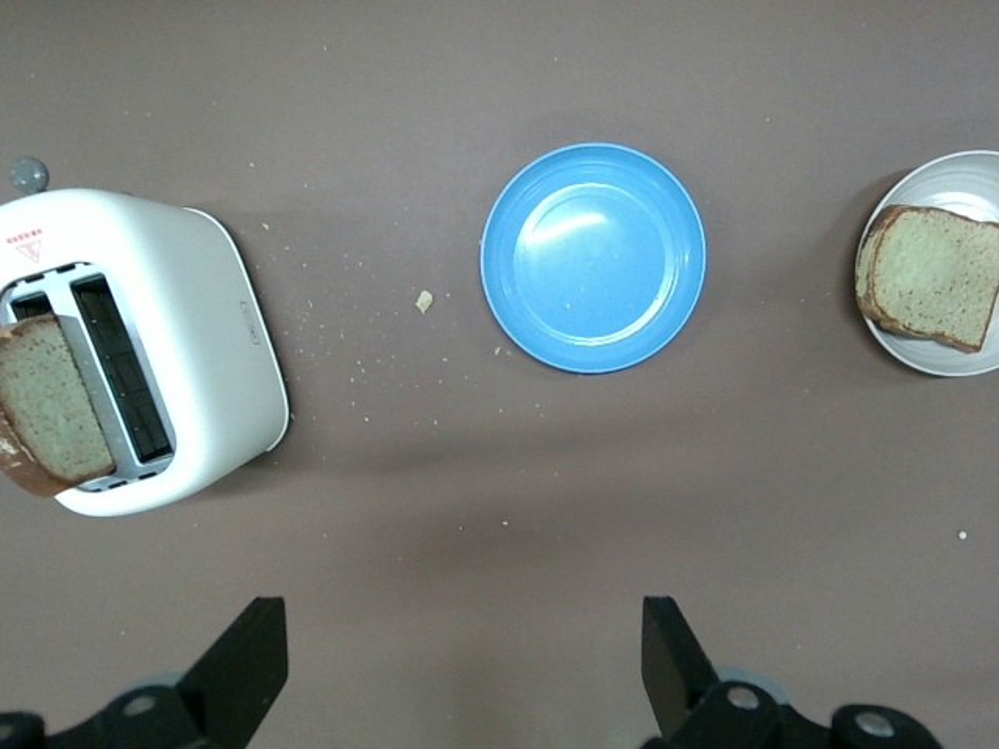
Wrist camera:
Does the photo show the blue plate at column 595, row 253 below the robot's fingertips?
No
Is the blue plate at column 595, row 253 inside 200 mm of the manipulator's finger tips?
No
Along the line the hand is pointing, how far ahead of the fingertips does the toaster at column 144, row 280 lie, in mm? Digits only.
243
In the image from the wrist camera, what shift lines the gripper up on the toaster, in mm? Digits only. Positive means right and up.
(-228, +108)
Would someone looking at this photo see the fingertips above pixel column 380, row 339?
No
